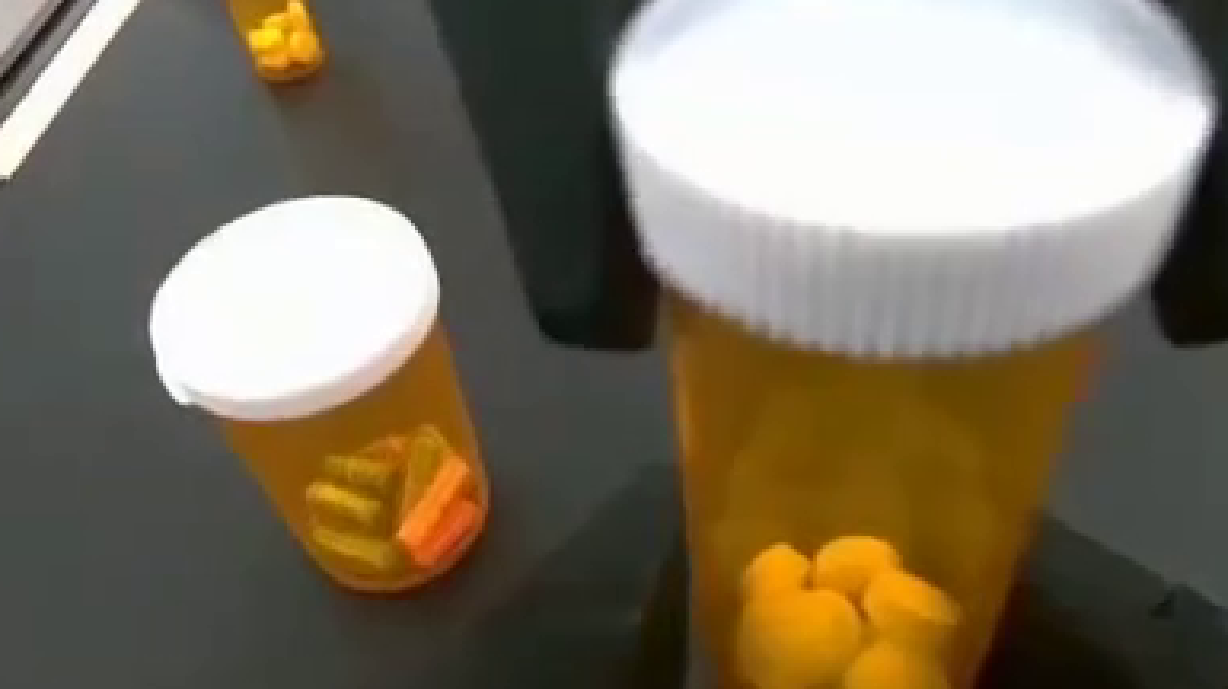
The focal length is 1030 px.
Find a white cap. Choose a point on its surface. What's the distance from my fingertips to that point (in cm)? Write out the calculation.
Where the fingertips would meet: at (795, 492), depth ≈ 10.9 cm
White cap: at (917, 110), depth ≈ 4.7 cm
Forward = object depth - fingertip depth = 4.7 - 10.9 = -6.2 cm
Right of the fingertips ≈ 0.0 cm
Down from the fingertips ≈ -2.8 cm
Straight-line distance = sqrt(forward^2 + right^2 + down^2) = sqrt((-6.2)^2 + 0.0^2 + (-2.8)^2) = 6.8 cm
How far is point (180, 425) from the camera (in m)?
0.233
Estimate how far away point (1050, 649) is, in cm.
7.1
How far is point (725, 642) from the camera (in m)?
0.077
